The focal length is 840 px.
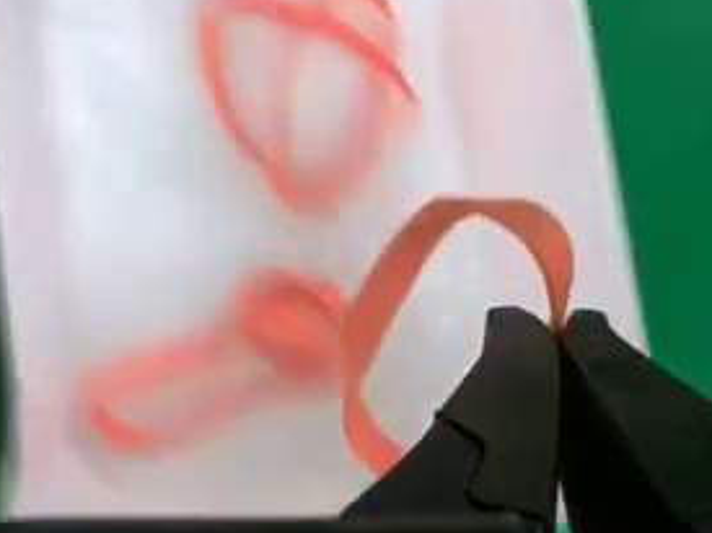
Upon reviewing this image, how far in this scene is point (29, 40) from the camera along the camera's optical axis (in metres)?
0.24

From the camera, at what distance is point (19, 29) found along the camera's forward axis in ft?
0.77

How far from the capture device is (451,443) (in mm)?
69

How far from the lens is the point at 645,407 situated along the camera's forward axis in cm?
7.4

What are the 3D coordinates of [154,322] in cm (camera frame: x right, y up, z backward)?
(-5.4, -1.5, -24.1)

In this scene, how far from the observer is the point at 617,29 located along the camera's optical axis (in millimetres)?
289

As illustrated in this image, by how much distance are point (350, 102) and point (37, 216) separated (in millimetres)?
94

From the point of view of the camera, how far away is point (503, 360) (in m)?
0.09

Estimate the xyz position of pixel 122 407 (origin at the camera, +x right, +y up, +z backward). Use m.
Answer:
(-0.061, -0.037, -0.235)

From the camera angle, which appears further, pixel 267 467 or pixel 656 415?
pixel 267 467

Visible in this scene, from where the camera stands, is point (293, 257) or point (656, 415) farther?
point (293, 257)

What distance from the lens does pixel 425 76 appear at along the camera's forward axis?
10.51 inches

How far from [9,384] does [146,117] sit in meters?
0.08

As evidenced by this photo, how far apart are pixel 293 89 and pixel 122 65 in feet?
0.16

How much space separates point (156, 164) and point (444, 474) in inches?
7.73

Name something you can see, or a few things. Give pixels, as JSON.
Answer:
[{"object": "red rubber band", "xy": [444, 311]}]

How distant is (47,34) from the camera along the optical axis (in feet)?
0.78
